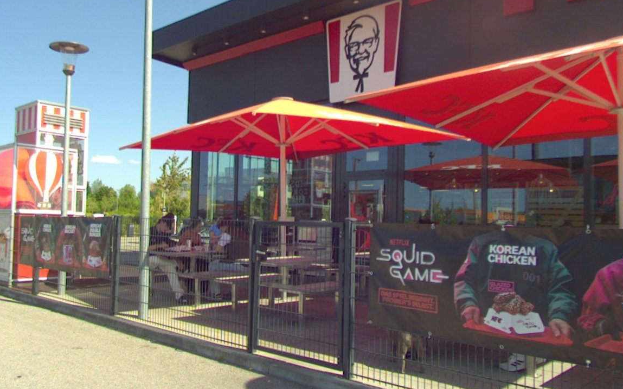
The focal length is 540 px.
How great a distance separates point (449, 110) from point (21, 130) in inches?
370

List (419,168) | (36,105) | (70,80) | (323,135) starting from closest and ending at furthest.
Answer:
(70,80) → (323,135) → (36,105) → (419,168)

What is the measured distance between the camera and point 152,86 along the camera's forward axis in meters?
6.80

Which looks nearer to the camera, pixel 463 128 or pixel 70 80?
pixel 463 128

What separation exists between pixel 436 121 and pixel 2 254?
25.0ft

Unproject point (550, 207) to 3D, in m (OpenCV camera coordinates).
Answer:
(5.35, 0.28, 13.40)

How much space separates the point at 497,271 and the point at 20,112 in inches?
442

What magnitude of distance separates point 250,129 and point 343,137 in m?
1.86

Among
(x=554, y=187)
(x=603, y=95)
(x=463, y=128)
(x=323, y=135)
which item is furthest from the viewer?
(x=554, y=187)

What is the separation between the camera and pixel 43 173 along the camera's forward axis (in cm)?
940

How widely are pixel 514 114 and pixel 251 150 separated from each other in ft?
15.4

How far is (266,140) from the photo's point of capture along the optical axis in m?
10.0

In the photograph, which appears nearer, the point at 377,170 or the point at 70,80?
the point at 70,80

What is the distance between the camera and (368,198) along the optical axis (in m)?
18.9

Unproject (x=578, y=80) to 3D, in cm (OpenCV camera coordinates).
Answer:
(305, -129, 689)

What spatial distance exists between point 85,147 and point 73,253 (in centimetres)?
553

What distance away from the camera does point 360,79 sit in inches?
483

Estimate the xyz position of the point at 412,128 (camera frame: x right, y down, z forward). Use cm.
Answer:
(152, -100, 874)

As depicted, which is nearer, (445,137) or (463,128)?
(463,128)

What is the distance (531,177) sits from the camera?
15.9 meters

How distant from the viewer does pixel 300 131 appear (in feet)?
27.4

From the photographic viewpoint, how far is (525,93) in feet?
22.9

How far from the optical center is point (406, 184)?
12.1 metres
